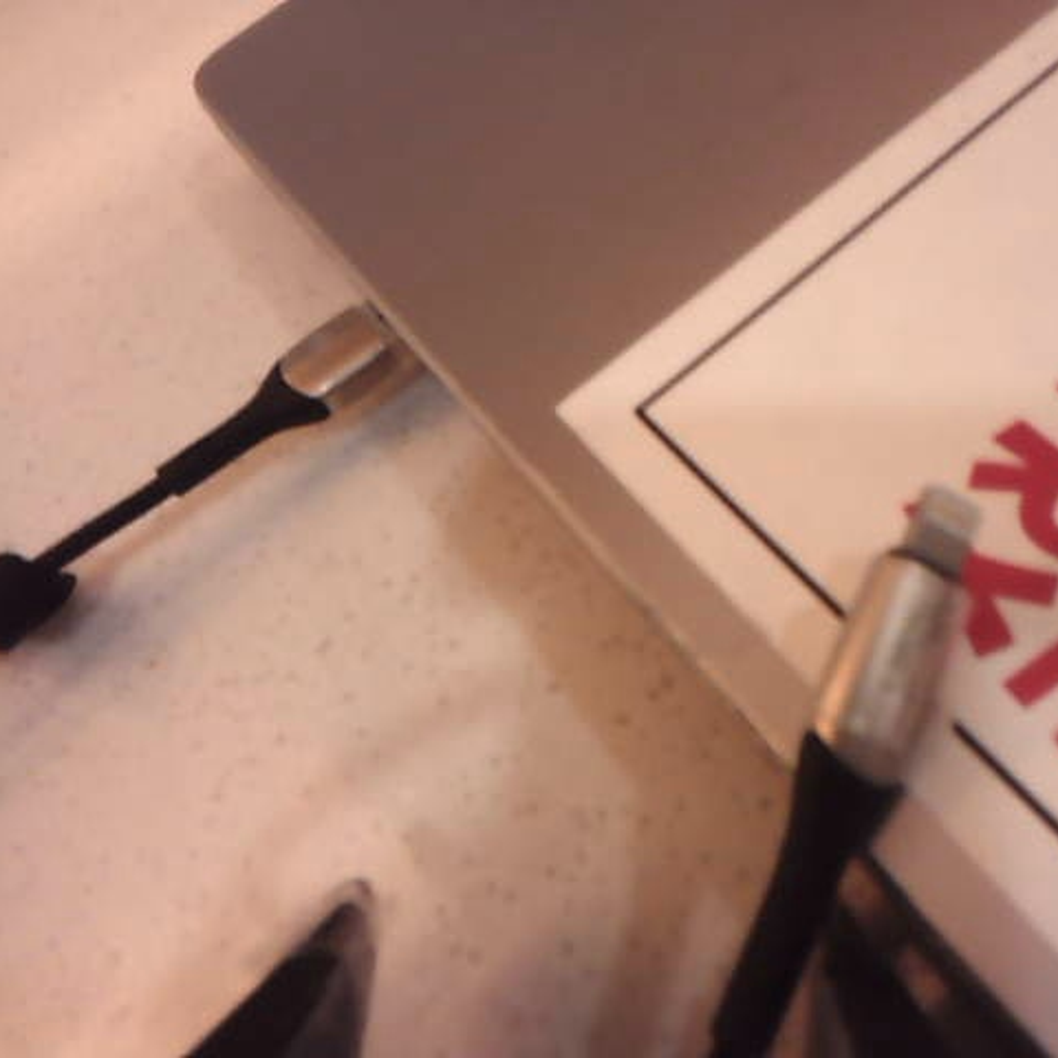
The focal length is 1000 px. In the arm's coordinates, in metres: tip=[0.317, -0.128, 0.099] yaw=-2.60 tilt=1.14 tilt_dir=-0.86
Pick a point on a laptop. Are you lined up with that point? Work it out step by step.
Laptop: at (598, 199)
Where the gripper would land, going straight down: (651, 973)
Offset right in the image ≈ -0.002 m
Offset up in the image ≈ 0.098 m
Image right, in the arm's axes = (cos(yaw), sin(yaw)) = (cos(-2.60), sin(-2.60)) = (-0.857, -0.516)
Image up, in the arm's axes = (-sin(yaw), cos(yaw)) = (0.516, -0.857)
Move = offset right × image right + offset up × image up = -0.002 × (-0.857, -0.516) + 0.098 × (0.516, -0.857) = (0.052, -0.083) m
Target = tip + move = (0.317, -0.128) + (0.052, -0.083) = (0.369, -0.211) m
Distance to move = √(0.052² + (-0.083)²) = 0.098 m
Lined up (within 0.02 m)? 0.098 ≥ 0.02, so no
